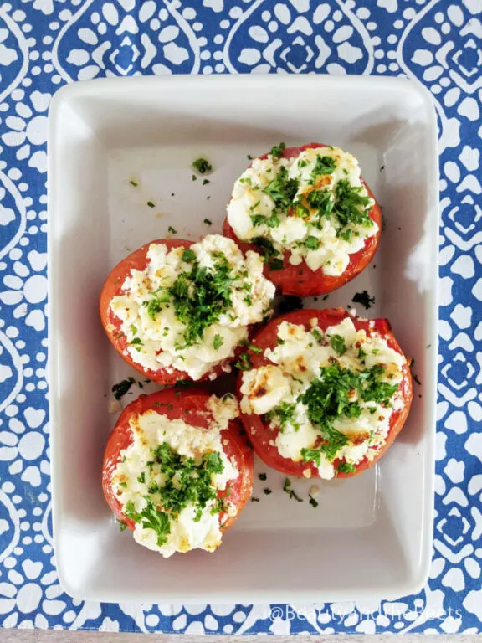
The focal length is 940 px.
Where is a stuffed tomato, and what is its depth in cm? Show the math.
Location: (184, 306)
Edges: (107, 333), (264, 278)
Span in the image = sqrt((264 - 107)^2 + (333 - 278)^2) = 166 px
Actual span ≈ 7.9 cm
Depth = focal length * actual span / span in the image = 940 * 7.9 / 166 = 44.7 cm
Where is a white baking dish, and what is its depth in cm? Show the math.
Location: (120, 222)
Edges: (216, 79), (262, 599)
Span in the image = sqrt((262 - 216)^2 + (599 - 79)^2) = 522 px
Actual span ≈ 26.1 cm
Depth = focal length * actual span / span in the image = 940 * 26.1 / 522 = 47.0 cm
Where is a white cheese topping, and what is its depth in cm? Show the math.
Location: (300, 378)
Edges: (243, 383), (401, 398)
Span in the image = sqrt((401 - 243)^2 + (398 - 383)^2) = 159 px
Actual span ≈ 7.4 cm
Depth = focal length * actual span / span in the image = 940 * 7.4 / 159 = 43.7 cm
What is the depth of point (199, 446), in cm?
43.8
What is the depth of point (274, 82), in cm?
44.7
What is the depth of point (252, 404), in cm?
44.0
